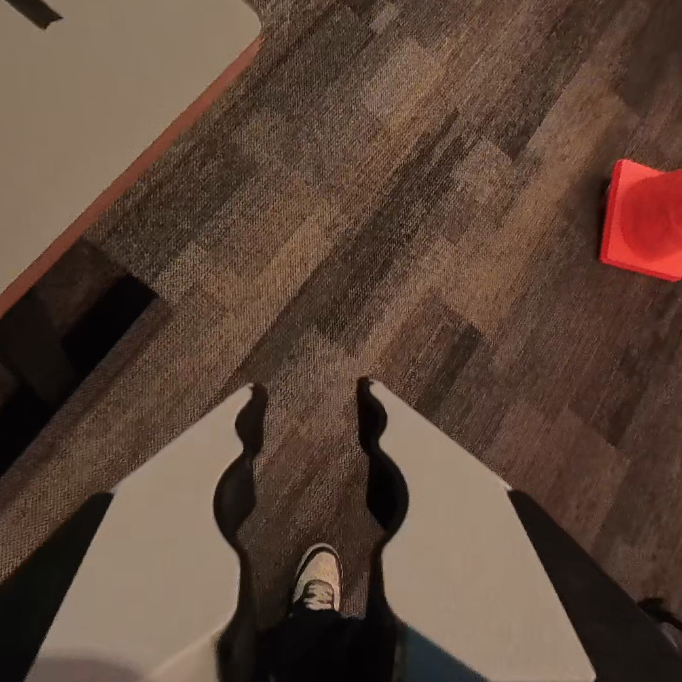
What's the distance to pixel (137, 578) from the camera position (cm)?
7.1 cm.
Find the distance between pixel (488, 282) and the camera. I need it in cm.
148.8 cm.
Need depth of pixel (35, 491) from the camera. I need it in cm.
95.1 cm.
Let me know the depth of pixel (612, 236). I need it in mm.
1632 mm.
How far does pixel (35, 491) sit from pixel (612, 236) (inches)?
64.0 in.
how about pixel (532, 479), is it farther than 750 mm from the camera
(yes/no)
Yes.
